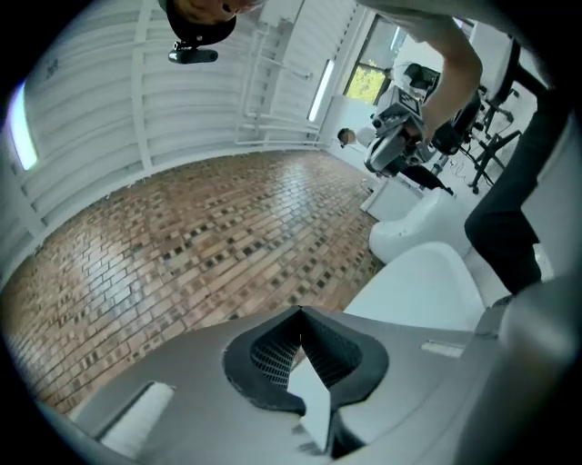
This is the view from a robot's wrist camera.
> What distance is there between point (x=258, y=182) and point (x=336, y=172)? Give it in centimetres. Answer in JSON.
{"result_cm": 150}
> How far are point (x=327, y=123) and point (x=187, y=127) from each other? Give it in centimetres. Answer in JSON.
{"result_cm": 291}
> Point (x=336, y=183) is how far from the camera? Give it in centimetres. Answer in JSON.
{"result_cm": 182}
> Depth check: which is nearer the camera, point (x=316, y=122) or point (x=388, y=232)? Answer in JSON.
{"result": "point (x=388, y=232)"}
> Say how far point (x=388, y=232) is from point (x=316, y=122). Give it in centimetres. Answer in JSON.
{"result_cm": 310}
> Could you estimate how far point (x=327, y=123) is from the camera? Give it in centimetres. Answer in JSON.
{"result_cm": 272}
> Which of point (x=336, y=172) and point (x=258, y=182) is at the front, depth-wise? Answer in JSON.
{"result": "point (x=258, y=182)"}
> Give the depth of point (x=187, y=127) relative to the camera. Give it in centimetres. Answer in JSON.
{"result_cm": 124}
